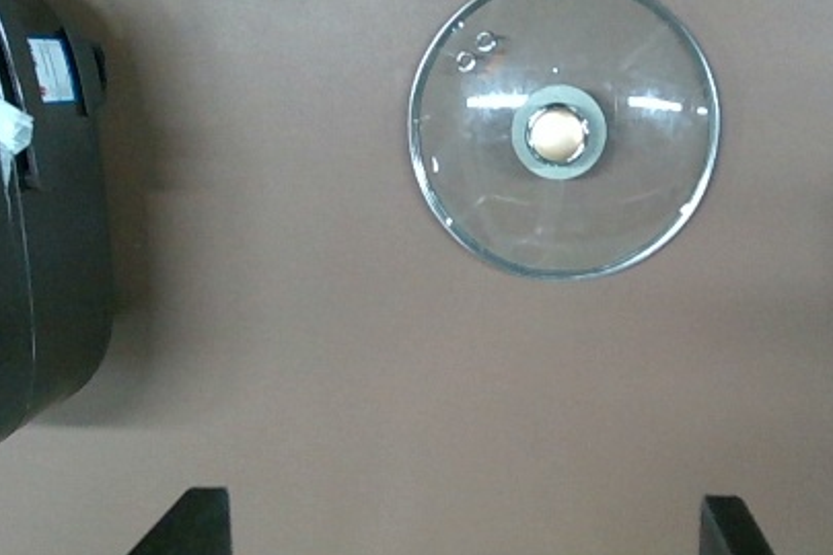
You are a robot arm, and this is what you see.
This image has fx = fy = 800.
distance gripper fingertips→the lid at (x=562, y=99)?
~44.4 cm.
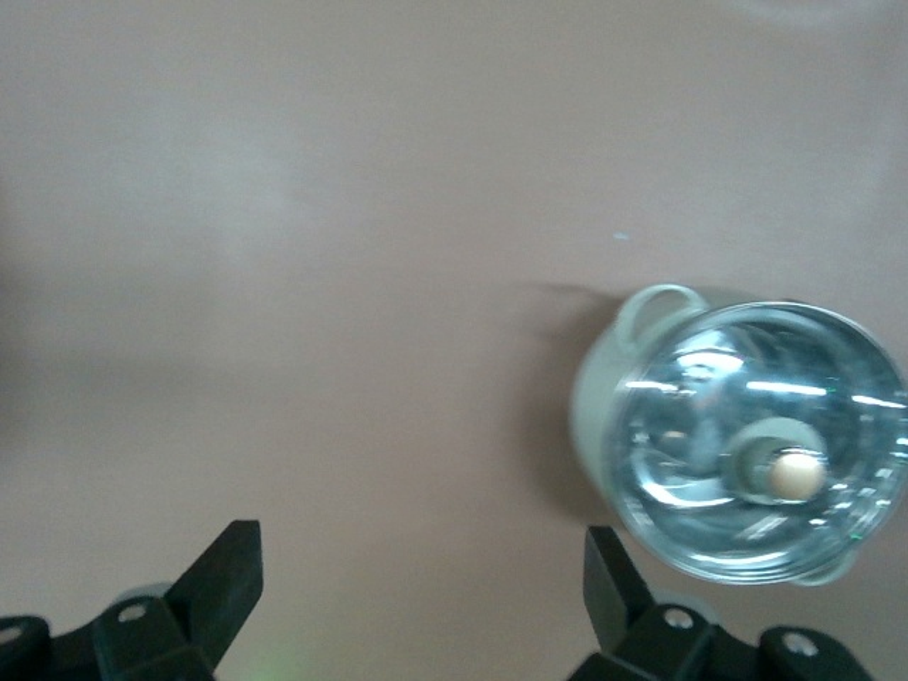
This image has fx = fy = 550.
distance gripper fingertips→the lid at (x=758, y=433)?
~34.7 cm.
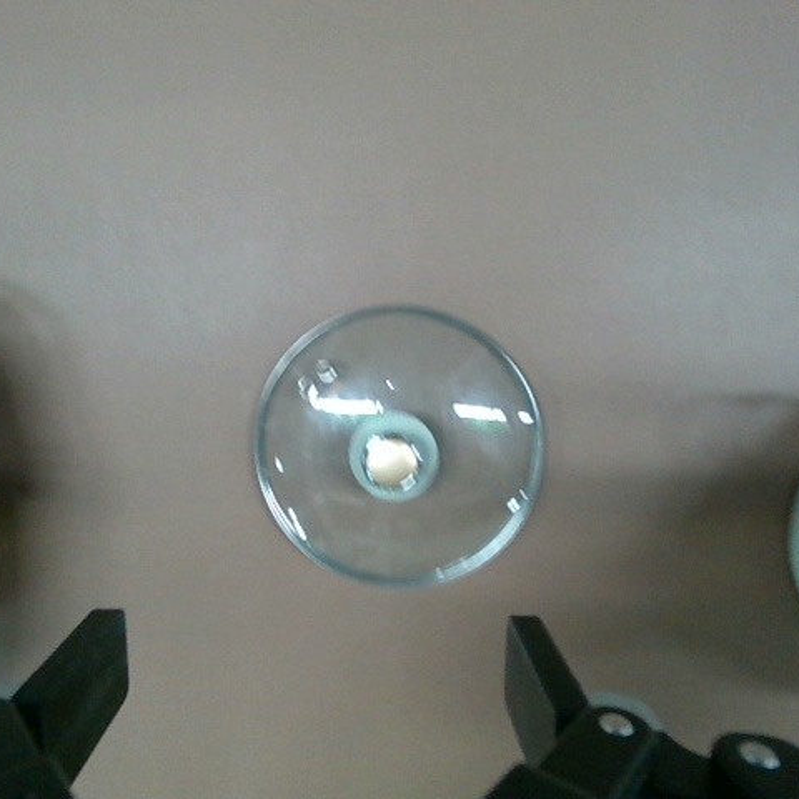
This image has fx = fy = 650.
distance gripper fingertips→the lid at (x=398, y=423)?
~34.5 cm.
